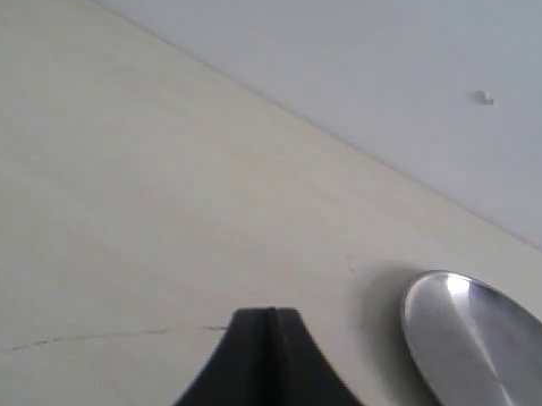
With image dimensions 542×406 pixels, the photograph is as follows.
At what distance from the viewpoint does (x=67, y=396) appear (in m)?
0.279

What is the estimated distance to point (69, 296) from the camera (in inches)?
12.74

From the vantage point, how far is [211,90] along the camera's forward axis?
0.610 metres

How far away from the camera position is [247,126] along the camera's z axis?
0.583 meters

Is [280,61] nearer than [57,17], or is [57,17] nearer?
[57,17]

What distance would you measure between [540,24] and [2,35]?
1.654 ft

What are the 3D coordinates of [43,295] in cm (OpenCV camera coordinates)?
(-12.9, 5.2, 31.6)

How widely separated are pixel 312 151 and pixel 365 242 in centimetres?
13.8

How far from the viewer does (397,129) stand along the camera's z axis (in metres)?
0.642

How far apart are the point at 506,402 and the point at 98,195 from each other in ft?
1.120

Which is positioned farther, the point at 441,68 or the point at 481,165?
the point at 481,165

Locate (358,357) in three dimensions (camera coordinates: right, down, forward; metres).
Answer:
(0.062, 0.109, 0.395)

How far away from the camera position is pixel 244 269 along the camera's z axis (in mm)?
410

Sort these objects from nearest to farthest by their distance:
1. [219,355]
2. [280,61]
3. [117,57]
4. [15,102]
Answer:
[219,355], [15,102], [117,57], [280,61]

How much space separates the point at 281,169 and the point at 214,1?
0.211 metres

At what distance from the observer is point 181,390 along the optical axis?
0.310m

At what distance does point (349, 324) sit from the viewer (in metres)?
0.417

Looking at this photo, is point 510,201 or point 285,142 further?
point 510,201

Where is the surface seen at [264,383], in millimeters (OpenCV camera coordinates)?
(-1, 31, 97)

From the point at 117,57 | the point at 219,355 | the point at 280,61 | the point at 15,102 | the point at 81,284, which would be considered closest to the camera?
the point at 219,355

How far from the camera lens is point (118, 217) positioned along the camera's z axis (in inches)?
15.44
